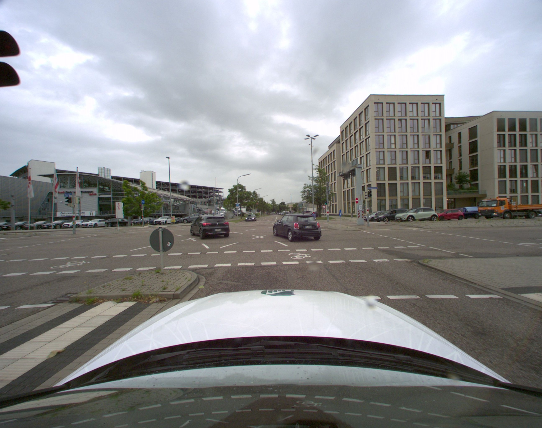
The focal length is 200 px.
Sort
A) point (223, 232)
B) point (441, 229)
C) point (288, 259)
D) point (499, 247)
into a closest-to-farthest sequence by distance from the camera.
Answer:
point (288, 259), point (499, 247), point (223, 232), point (441, 229)

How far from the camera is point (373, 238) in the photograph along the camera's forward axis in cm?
1084

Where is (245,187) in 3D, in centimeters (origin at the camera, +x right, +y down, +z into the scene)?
(-638, -550, 4402)

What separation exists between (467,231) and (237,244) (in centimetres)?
1442

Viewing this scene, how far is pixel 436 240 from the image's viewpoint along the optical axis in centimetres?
1006

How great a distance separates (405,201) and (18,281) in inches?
2111

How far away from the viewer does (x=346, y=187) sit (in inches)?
2280

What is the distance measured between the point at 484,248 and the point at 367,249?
175 inches

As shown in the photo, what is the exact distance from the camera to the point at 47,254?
27.0 ft

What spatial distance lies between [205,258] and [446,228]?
55.7 ft

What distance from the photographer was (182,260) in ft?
22.3

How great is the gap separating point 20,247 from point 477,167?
248 feet

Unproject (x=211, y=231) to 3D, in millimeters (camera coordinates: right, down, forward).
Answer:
(-3607, 1075, 11566)

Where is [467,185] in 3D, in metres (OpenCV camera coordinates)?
(49.80, -6.93, 52.32)

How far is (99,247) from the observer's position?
9700 millimetres

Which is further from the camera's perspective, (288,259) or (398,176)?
(398,176)

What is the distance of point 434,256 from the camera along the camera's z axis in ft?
22.1

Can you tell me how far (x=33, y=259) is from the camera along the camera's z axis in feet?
24.8

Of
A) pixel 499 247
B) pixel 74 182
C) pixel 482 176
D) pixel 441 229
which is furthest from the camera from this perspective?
pixel 482 176

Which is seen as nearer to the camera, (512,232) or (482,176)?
(512,232)

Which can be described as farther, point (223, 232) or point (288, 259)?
point (223, 232)

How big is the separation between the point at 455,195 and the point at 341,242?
177 feet

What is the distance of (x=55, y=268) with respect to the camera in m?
6.14
